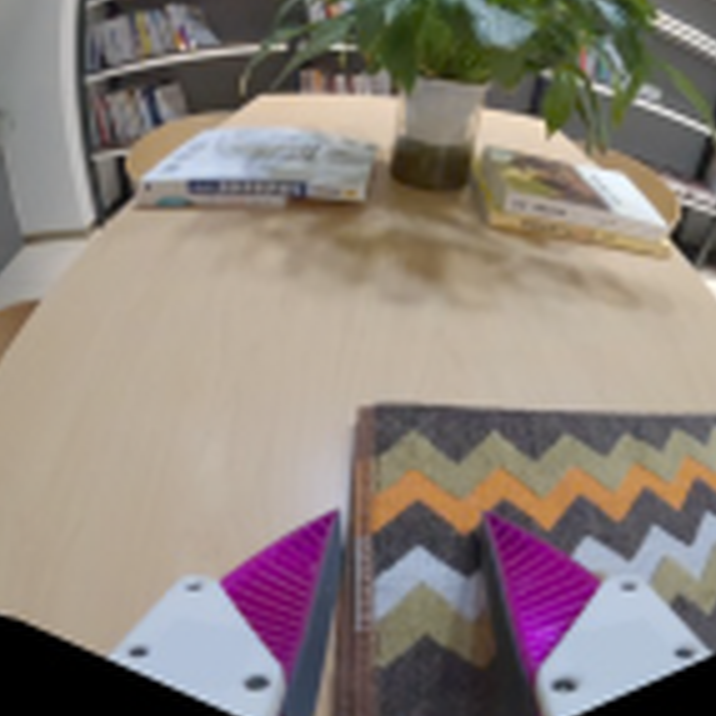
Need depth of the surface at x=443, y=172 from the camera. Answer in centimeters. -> about 45.9 centimeters
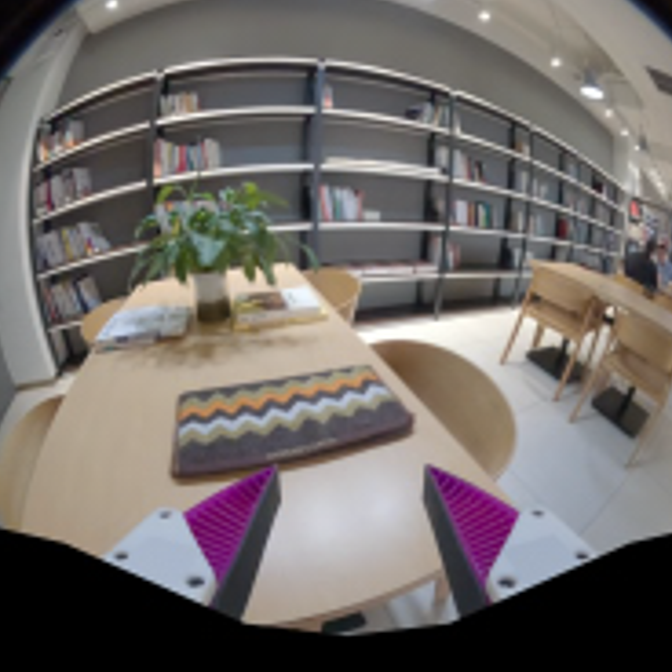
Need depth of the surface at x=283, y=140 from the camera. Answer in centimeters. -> about 196.1 centimeters
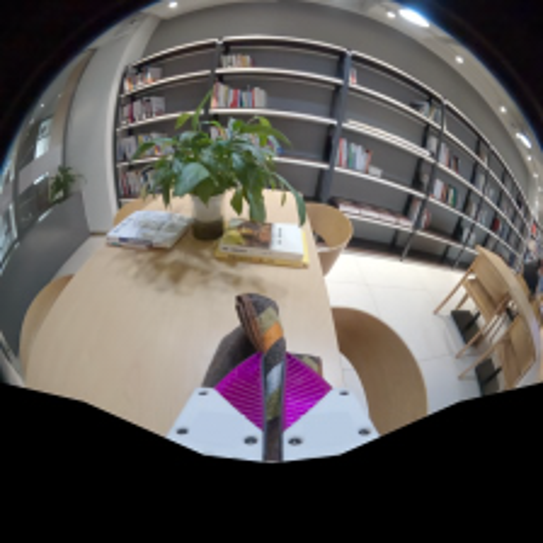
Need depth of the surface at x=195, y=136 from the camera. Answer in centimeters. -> about 37.4 centimeters
